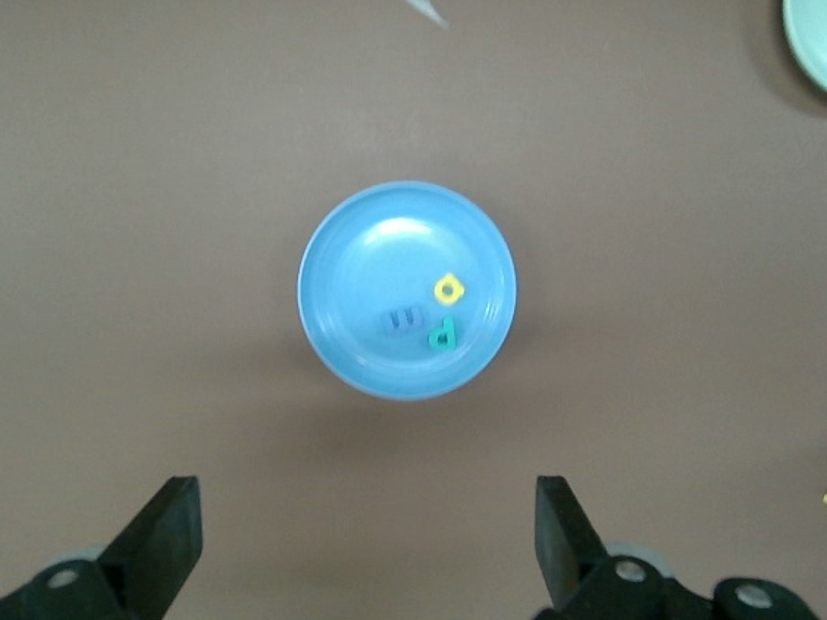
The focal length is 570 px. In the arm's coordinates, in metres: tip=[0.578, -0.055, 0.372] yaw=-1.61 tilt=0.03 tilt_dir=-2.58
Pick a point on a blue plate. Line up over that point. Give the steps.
Blue plate: pixel (406, 285)
Spot straight below the gripper: (387, 295)
Gap right in the picture ≈ 0.018 m
Gap up in the picture ≈ 0.009 m
Picture right, in the arm's axes = (cos(yaw), sin(yaw)) = (cos(-1.61), sin(-1.61)) = (-0.039, -0.999)
Picture up, in the arm's axes = (-sin(yaw), cos(yaw)) = (0.999, -0.039)
Move = gap right × picture right + gap up × picture up = 0.018 × (-0.039, -0.999) + 0.009 × (0.999, -0.039) = (0.008, -0.018) m
Goal = tip + move = (0.578, -0.055) + (0.008, -0.018) = (0.586, -0.073) m
Length of the move = √(0.008² + (-0.018)²) = 0.01970 m
Lined up to begin with (within 0.02 m)? 0.01970 < 0.02, so yes
